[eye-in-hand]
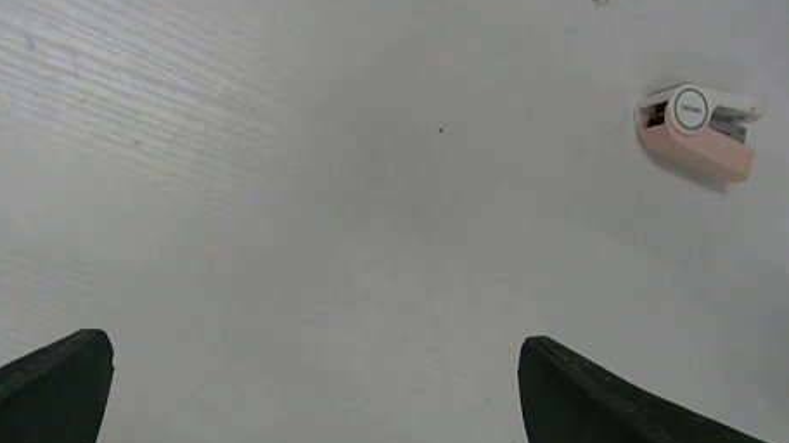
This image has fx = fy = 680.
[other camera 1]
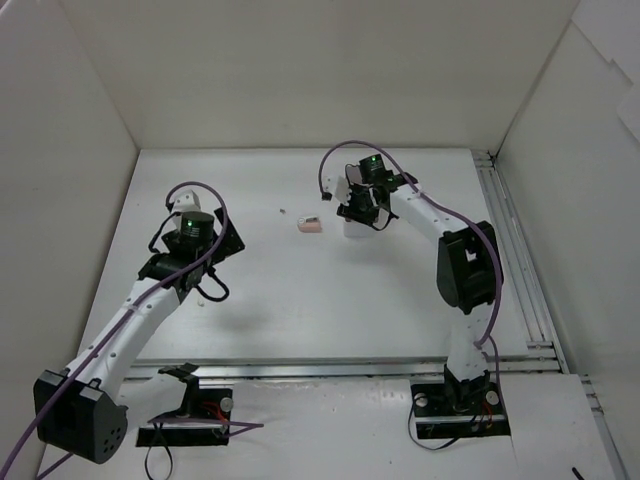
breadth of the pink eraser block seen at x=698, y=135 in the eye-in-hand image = 6.2 cm
